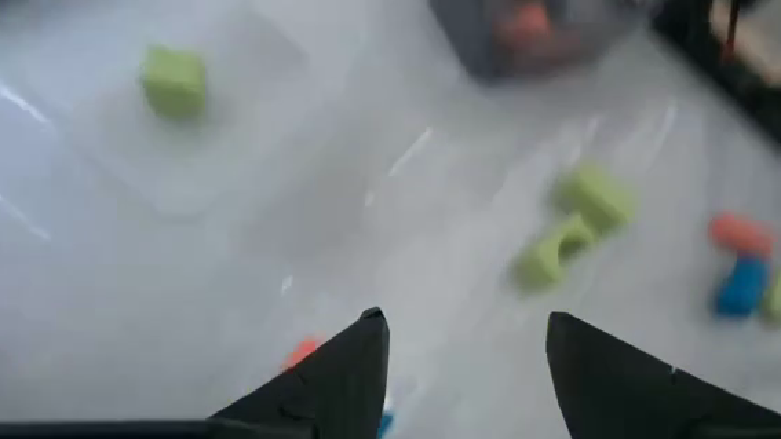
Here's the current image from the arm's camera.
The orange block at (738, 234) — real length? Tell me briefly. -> In real life, the orange block at (738, 234) is about 0.070 meters long.
